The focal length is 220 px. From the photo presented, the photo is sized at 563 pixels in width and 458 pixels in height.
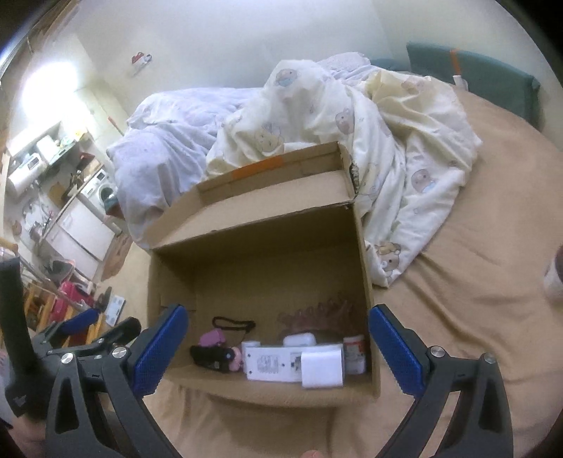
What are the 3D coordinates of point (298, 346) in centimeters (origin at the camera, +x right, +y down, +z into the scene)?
(2.2, 12.3, 24.4)

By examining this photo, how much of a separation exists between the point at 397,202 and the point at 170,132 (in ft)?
2.327

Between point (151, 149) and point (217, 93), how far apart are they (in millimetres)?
741

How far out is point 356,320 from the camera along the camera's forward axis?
24.5 cm

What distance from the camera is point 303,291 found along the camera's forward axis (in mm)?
285

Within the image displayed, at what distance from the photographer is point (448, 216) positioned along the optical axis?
0.276m

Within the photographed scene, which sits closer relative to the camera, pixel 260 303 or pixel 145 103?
pixel 260 303

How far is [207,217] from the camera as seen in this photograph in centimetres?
31.3

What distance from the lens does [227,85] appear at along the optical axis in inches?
44.82

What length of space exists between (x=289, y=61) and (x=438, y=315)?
54.5 cm

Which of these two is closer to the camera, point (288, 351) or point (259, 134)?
point (288, 351)

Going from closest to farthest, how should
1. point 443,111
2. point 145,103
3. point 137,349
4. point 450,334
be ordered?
1. point 137,349
2. point 450,334
3. point 443,111
4. point 145,103

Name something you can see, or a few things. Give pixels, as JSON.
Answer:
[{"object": "bed", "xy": [474, 267]}]

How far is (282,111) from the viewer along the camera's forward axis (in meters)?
0.369

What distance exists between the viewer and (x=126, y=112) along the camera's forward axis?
1.195 m

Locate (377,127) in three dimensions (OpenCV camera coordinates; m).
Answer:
(0.168, -0.204, 0.309)

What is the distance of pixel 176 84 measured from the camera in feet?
3.510

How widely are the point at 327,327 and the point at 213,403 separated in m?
0.206
